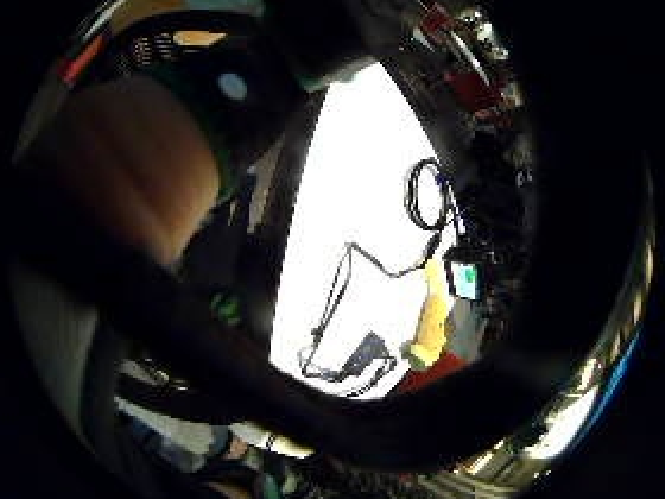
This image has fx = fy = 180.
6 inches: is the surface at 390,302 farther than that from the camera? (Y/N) Y
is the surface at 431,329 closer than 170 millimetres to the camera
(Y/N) N
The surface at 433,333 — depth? Maybe 35.7 centimetres.
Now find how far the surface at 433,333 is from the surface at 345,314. Around 23.4 centimetres.
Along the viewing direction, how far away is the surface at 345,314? That's 29.1 centimetres.
